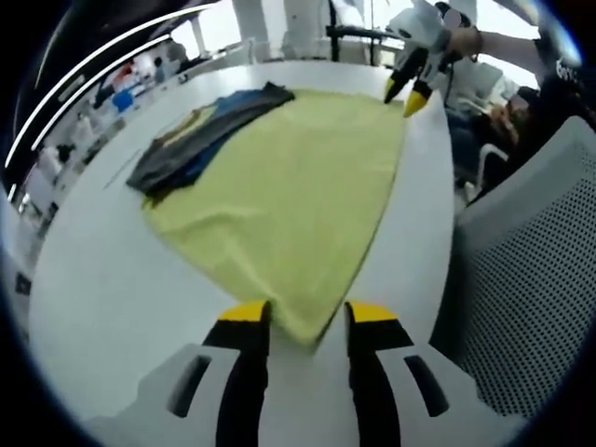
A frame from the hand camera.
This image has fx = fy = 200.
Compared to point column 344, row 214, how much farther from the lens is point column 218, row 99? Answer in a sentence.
The distance from the camera to point column 218, row 99 minus the distance to point column 344, row 214 comes out to 21.5 cm.
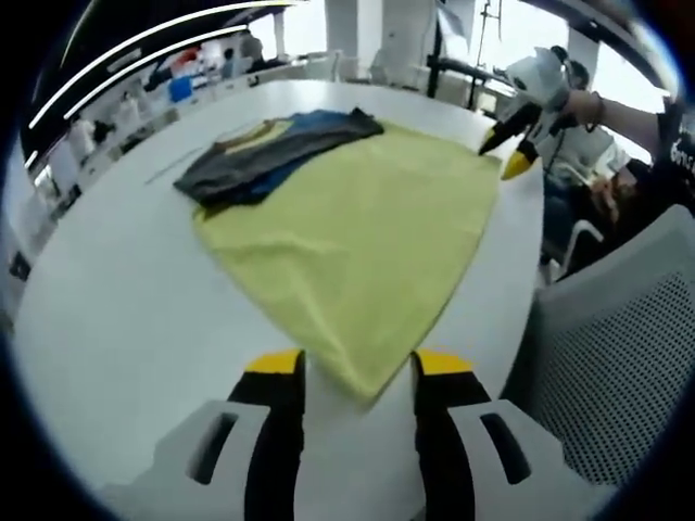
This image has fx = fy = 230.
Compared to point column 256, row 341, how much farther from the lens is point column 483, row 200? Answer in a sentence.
The distance from the camera to point column 483, row 200 minus the distance to point column 256, row 341 comes out to 9.6 cm.
